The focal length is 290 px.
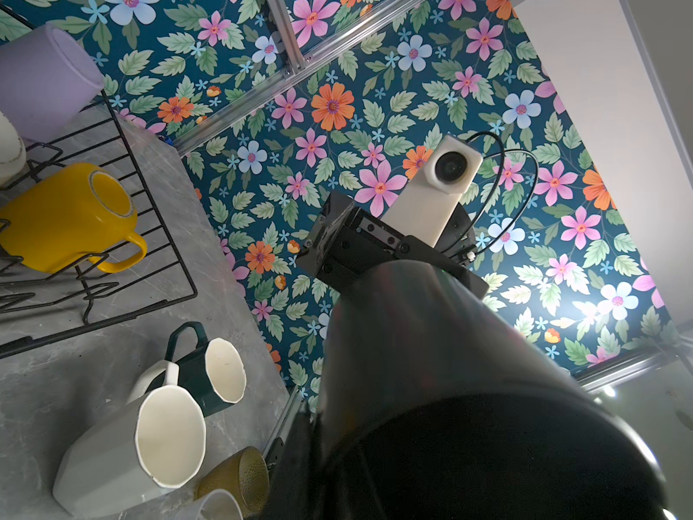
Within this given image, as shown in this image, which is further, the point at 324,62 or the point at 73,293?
the point at 324,62

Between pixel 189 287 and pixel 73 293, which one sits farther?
pixel 189 287

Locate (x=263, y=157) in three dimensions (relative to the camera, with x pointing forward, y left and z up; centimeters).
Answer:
(80.9, 23.8, 27.2)

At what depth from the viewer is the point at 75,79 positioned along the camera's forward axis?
0.910ft

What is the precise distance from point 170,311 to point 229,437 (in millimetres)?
229

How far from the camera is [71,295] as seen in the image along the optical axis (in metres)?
0.310

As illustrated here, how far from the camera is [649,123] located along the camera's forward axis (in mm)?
839

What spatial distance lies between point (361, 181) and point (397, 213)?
0.569 metres

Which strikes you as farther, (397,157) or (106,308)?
(397,157)

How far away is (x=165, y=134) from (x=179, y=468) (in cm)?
76.2

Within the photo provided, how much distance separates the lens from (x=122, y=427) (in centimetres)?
23.1

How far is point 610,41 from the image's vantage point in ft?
2.725

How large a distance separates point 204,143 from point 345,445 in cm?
92.7

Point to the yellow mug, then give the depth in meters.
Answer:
[68,216], 0.260 meters

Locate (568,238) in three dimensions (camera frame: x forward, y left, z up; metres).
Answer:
(0.779, -0.555, 0.050)

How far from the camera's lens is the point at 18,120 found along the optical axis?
0.270 meters

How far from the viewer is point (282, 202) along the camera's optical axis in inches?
31.96

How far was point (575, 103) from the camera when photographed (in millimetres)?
841
